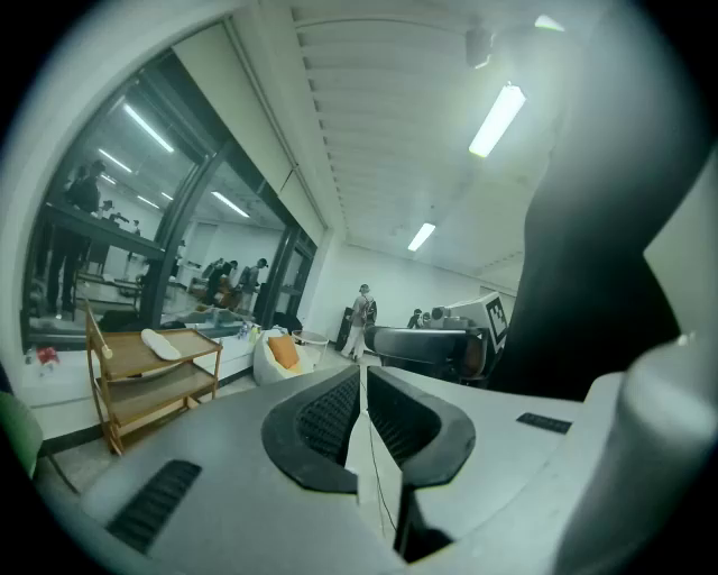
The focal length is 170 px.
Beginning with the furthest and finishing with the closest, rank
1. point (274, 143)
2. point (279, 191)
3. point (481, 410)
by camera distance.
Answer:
point (279, 191)
point (274, 143)
point (481, 410)

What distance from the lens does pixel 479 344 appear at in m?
0.143

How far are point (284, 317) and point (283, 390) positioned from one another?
3.040m

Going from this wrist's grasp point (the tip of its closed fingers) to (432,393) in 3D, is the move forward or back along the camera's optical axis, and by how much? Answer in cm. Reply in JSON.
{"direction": "back", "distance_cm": 4.4}

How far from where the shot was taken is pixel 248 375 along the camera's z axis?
1.556 metres

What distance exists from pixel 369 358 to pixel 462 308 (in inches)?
147.41

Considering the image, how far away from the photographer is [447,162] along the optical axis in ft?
5.063

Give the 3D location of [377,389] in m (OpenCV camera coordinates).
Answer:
(0.010, 0.062, 0.092)

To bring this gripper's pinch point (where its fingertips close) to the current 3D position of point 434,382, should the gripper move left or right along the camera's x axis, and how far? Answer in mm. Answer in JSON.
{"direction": "right", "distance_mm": 31}

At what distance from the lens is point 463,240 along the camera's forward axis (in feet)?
9.758

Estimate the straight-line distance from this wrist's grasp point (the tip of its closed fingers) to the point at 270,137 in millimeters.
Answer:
2068

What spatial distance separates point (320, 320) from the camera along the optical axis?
13.099ft

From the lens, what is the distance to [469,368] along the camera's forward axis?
144mm

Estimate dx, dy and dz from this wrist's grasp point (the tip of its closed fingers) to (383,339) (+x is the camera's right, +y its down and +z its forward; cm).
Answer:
(1.3, -0.1, 4.7)

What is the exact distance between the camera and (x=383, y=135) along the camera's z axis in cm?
145.8

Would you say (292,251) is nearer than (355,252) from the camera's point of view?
Yes

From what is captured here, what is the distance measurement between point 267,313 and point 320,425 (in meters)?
2.716

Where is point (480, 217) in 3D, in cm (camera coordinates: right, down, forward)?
(183.6, -104.3, 219.0)

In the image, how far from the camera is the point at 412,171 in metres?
1.853

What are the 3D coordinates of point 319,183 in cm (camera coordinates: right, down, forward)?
(-60.2, -145.0, 217.2)

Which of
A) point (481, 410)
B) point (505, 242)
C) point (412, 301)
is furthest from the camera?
point (412, 301)

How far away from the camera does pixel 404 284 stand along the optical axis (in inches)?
166.28

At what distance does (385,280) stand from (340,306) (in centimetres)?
129.2

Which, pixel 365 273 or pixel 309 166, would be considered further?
pixel 365 273

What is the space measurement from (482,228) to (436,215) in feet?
2.726

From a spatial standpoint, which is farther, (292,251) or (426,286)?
(426,286)

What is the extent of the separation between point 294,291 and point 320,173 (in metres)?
2.062
